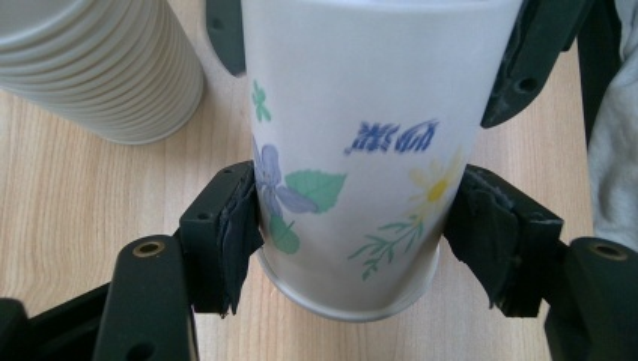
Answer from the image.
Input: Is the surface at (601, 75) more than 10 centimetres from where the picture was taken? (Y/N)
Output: Y
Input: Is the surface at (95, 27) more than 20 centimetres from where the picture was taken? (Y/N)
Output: N
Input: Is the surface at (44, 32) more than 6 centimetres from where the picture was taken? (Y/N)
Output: Y
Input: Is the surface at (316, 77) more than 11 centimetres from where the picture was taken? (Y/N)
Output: N
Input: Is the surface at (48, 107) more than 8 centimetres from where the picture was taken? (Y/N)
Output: Y
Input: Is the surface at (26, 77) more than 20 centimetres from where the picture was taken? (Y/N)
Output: N
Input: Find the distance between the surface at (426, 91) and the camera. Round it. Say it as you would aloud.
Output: six centimetres
